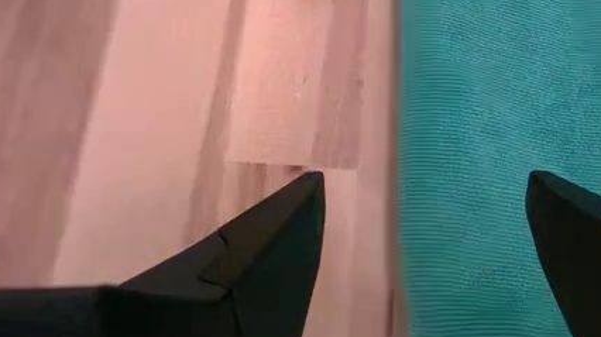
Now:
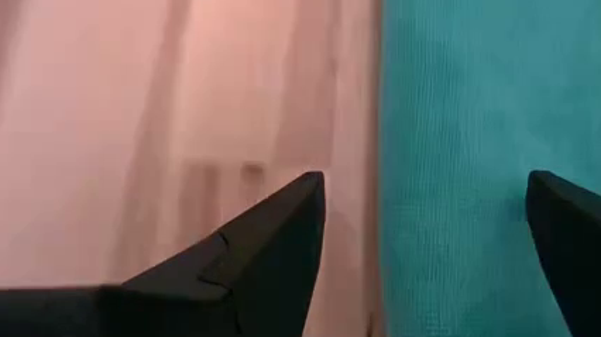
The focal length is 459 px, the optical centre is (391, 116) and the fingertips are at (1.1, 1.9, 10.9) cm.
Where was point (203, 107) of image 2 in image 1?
[254, 119]
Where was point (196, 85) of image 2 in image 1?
[248, 100]
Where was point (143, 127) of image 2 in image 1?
[206, 134]
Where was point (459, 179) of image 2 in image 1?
[466, 179]
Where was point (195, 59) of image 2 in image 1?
[246, 79]
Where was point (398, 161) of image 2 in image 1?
[414, 163]
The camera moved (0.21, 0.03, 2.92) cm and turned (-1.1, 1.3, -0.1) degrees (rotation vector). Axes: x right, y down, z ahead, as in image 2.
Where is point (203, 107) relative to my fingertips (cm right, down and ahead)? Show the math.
Match in image 1: (254, 119)
Lens distortion: small
Corrected for the turn = (254, 119) rotated by (1.1, -1.3, 0.1) degrees = (243, 110)
Shift in x = 243 - 203 = 40 px
Pixels from centre = 243 - 391 = -148 px
Depth = (focal length * move right - pixels from centre * move ahead) / shift = (459 * 0.21 - (-148) * 2.92) / 40 = (96.39 - (-432.16)) / 40 = 528.55 / 40 = 13.2 cm
Right of the camera = (x - centre x) * depth / focal length = (203 - 391) * 13.2 / 459 = -5.4 cm
Down from the camera = (y - centre y) * depth / focal length = (107 - 116) * 13.2 / 459 = -0.3 cm
Offset = (right, down, depth) - fingertips = (-5.4, -0.3, 13.2) - (1.1, 1.9, 10.9) = (-6.5, -2.2, 2.3) cm
Would closing now pinch that exact spot? no
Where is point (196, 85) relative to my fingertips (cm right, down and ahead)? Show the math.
Match in image 1: (248, 100)
Lens distortion: small
Corrected for the turn = (248, 100) rotated by (1.1, -1.3, 0.1) degrees = (236, 91)
Shift in x = 236 - 196 = 40 px
Pixels from centre = 236 - 391 = -155 px
Depth = (focal length * move right - pixels from centre * move ahead) / shift = (459 * 0.21 - (-155) * 2.92) / 40 = (96.39 - (-452.6)) / 40 = 548.99 / 40 = 13.7 cm
Right of the camera = (x - centre x) * depth / focal length = (196 - 391) * 13.7 / 459 = -5.8 cm
Down from the camera = (y - centre y) * depth / focal length = (85 - 116) * 13.7 / 459 = -0.9 cm
Offset = (right, down, depth) - fingertips = (-5.8, -0.9, 13.7) - (1.1, 1.9, 10.9) = (-6.9, -2.8, 2.8) cm
Would closing now pinch that exact spot? no
